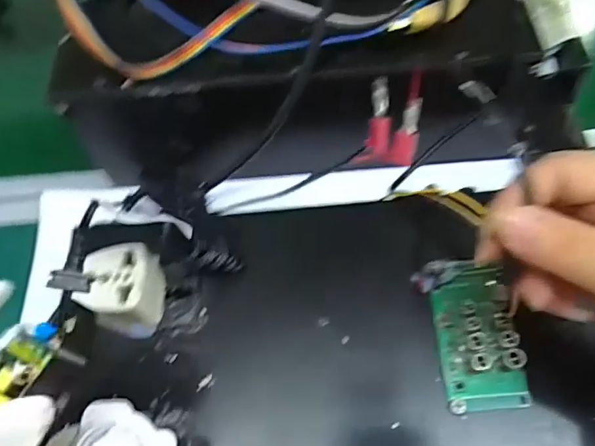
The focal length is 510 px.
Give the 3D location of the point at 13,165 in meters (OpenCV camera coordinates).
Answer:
(-0.358, -0.072, 0.661)

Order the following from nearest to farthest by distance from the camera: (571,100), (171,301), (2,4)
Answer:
(171,301) → (571,100) → (2,4)

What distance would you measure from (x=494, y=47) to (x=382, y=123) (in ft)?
0.375

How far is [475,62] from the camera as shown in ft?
0.964

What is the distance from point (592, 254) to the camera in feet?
0.576

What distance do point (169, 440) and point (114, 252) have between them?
0.337ft

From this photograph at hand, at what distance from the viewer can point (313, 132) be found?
365 mm

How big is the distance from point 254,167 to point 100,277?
0.148 metres

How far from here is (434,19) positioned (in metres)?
0.287

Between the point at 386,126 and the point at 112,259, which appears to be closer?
the point at 386,126

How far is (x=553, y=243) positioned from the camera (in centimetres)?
18.0

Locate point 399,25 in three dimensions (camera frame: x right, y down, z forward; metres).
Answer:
(0.058, -0.112, 0.285)

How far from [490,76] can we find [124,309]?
0.805ft

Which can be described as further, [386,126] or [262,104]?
[262,104]

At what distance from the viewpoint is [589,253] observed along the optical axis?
176mm

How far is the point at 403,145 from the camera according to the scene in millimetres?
250

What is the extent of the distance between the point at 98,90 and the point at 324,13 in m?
0.144

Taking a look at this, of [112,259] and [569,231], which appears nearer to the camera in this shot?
[569,231]

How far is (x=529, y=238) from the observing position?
0.601 ft

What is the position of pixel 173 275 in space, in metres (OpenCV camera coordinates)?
(-0.072, 0.031, 0.299)

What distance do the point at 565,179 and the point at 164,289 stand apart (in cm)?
21.3

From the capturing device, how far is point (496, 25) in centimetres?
30.5

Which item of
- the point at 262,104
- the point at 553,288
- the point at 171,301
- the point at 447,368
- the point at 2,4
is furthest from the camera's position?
the point at 2,4
